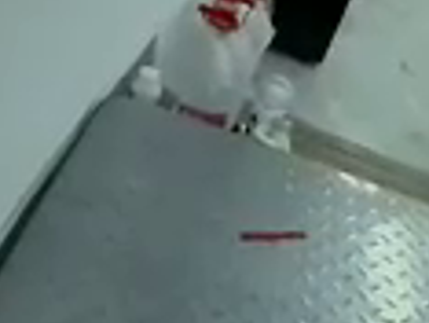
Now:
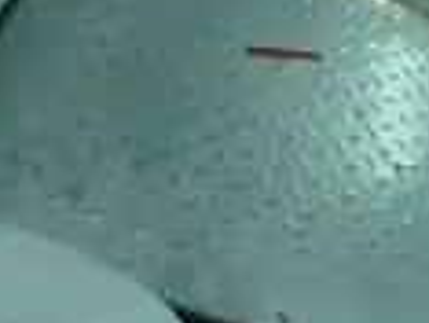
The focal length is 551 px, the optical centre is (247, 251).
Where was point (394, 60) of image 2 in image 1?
[372, 230]
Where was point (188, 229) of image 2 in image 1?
out of view
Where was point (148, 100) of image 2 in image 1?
[156, 287]
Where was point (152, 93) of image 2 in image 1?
[159, 281]
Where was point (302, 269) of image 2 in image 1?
out of view
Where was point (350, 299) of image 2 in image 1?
out of view
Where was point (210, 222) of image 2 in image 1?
out of view
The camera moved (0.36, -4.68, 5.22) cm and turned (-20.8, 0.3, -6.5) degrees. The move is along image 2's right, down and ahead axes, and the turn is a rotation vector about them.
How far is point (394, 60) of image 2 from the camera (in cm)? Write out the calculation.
Match in image 1: (372, 230)
Lens distortion: too large to triangulate
Estimated depth ≈ 84.1 cm
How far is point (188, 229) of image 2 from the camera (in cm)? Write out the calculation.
Match in image 1: out of view, so can't triangulate
Estimated depth ≈ 62.2 cm
